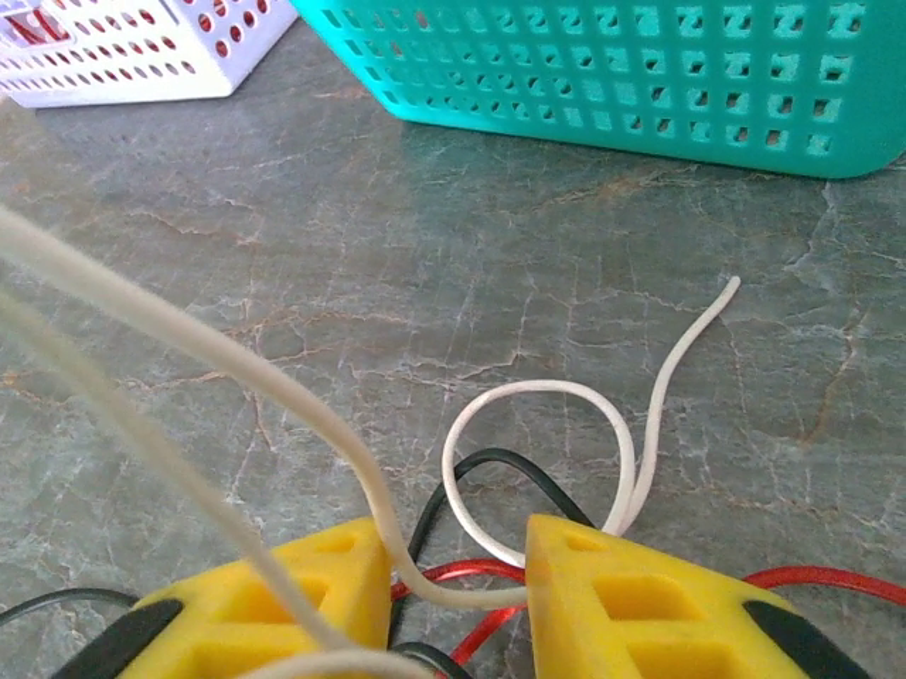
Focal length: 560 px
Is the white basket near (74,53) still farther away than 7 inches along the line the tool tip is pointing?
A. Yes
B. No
A
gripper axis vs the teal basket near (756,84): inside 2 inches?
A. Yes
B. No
B
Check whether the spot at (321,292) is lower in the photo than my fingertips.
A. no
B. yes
A
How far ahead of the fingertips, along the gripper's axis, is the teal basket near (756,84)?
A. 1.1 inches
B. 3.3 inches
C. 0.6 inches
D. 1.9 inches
B
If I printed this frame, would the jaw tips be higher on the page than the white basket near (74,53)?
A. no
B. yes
A
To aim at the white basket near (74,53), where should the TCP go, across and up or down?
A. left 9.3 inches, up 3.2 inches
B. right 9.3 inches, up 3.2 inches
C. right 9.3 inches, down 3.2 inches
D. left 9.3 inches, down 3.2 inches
A
